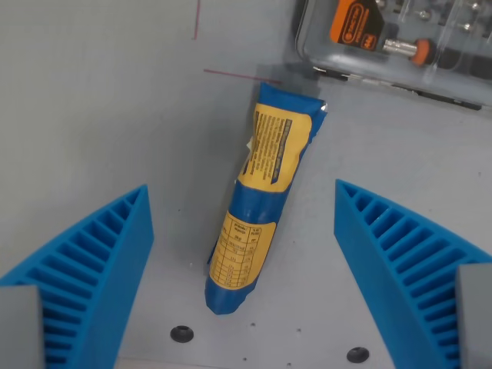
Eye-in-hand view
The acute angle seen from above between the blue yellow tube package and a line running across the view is 74°.
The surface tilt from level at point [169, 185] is 0°.
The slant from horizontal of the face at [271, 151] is 6°.
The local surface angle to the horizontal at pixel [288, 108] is 30°.
